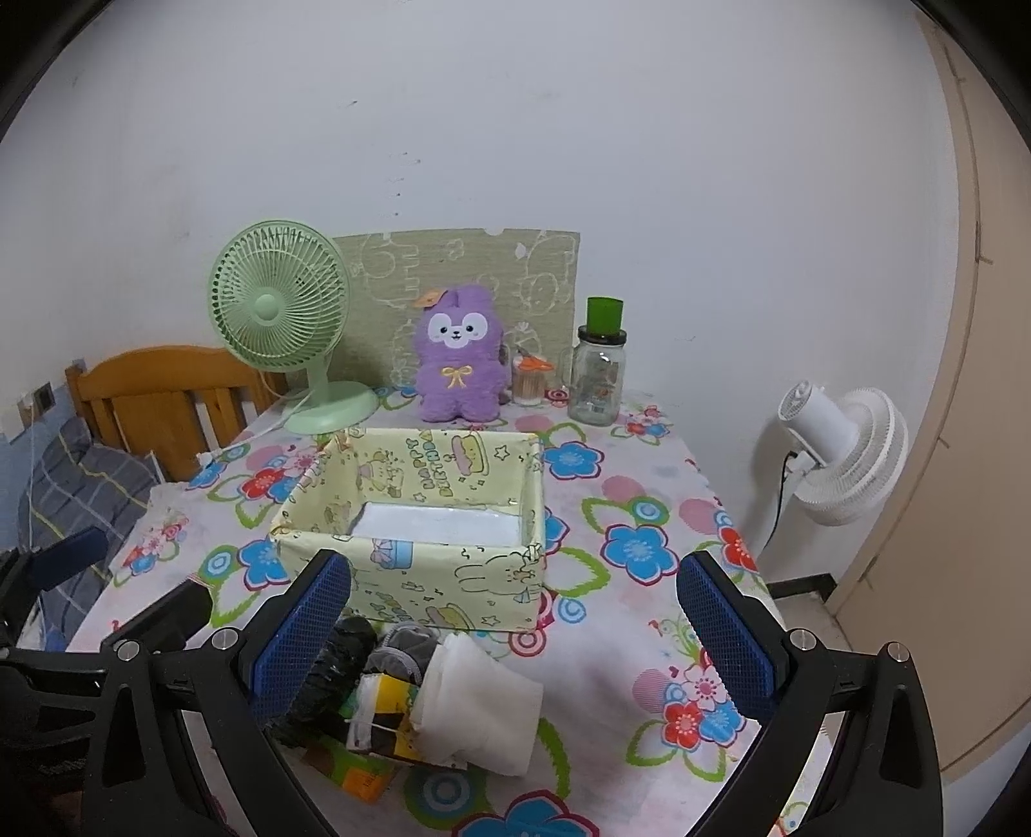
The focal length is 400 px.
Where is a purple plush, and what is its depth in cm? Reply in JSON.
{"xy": [459, 379], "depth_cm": 57.0}
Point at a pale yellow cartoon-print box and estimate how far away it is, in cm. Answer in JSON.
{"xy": [449, 585], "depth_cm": 25.0}
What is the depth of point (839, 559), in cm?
99.6
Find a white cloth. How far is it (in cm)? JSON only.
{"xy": [474, 710], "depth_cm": 18.2}
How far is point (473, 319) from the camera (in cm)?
58.7
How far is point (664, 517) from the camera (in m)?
0.411
